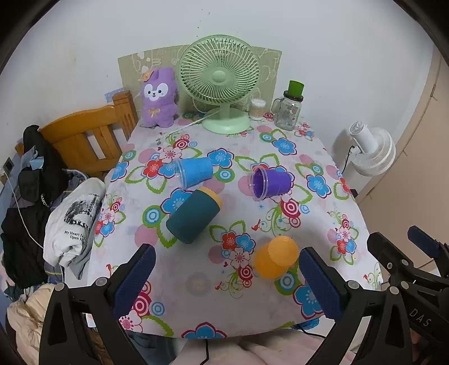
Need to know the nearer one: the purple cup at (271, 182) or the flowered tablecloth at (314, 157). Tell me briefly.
the purple cup
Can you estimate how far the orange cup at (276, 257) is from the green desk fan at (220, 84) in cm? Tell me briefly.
My estimate is 42.1 centimeters.
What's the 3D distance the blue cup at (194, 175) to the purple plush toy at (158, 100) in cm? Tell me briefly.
Roughly 34.8 centimeters in a straight line.
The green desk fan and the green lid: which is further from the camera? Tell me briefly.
I think the green lid.
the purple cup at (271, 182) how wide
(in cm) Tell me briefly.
About 6.5 centimeters, judging by the image.
